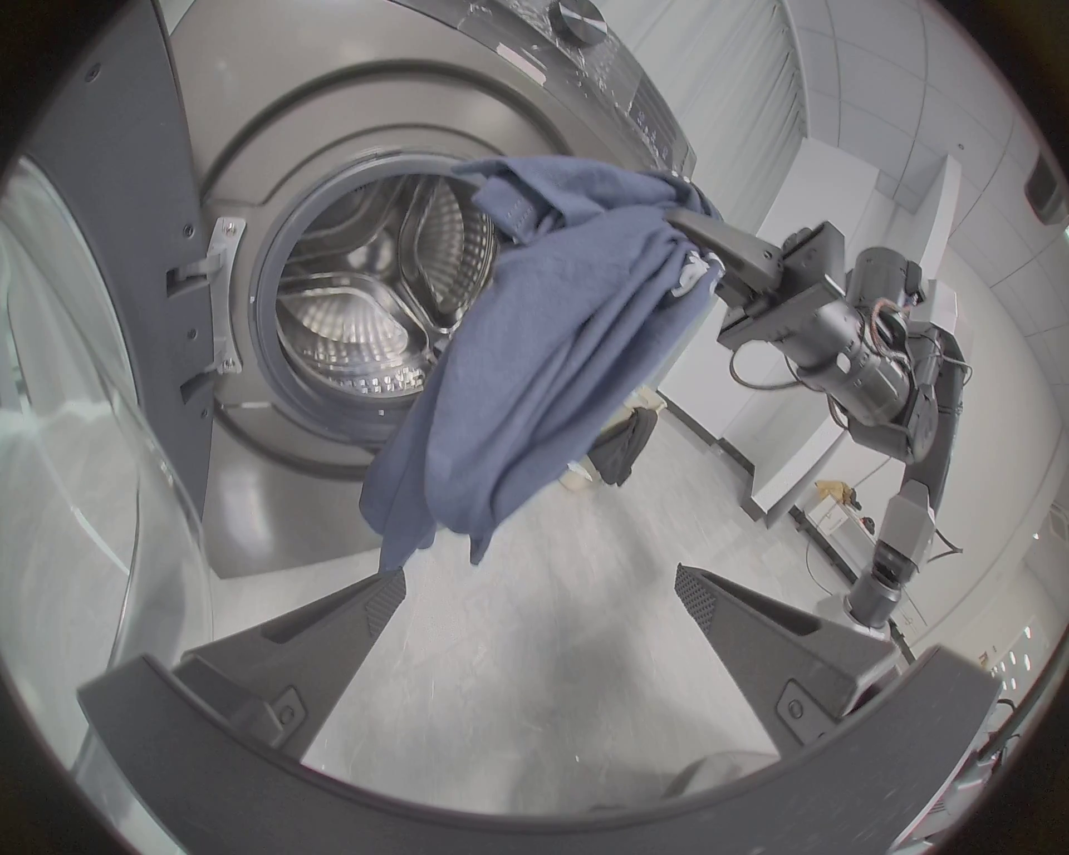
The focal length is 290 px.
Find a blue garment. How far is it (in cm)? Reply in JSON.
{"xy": [577, 319], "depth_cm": 13.6}
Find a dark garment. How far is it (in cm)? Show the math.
Location: (621, 443)
Edge pixels: (601, 478), (638, 409)
Size in the image = sqrt((638 - 601)**2 + (478 - 409)**2) = 78 px
Actual size ~ 21.7 cm
Distance from the camera = focal length * actual size / size in the image = 290 * 21.7 / 78 = 80.7 cm
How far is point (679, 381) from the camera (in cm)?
230.6
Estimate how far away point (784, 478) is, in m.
1.479
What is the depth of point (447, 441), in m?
0.148
